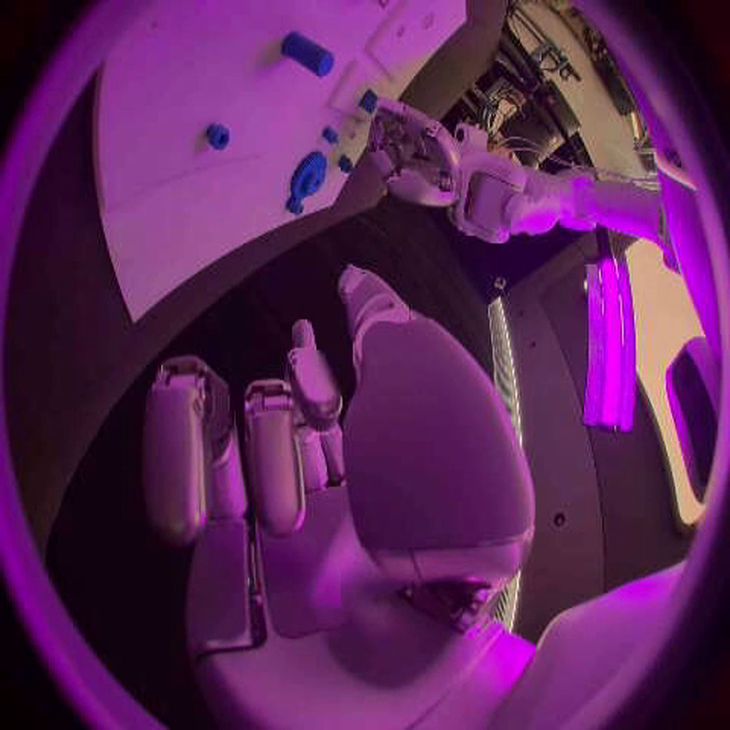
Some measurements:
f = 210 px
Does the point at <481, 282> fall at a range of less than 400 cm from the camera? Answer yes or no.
Yes
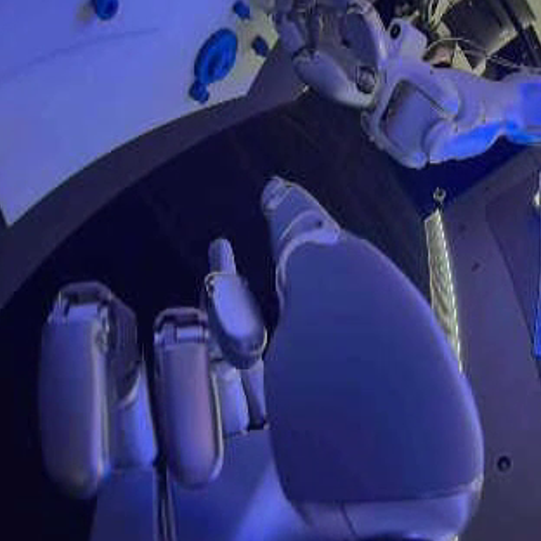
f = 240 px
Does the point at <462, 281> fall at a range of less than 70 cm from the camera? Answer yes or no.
No
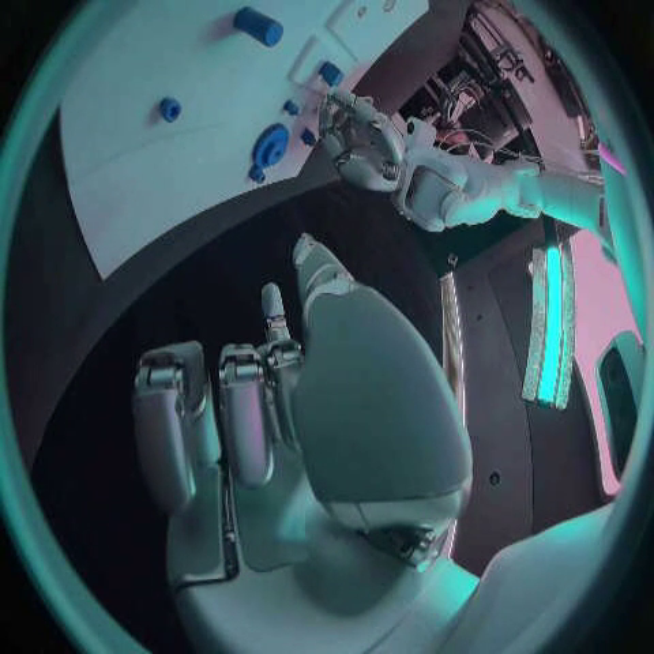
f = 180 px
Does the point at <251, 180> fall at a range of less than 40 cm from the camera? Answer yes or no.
Yes
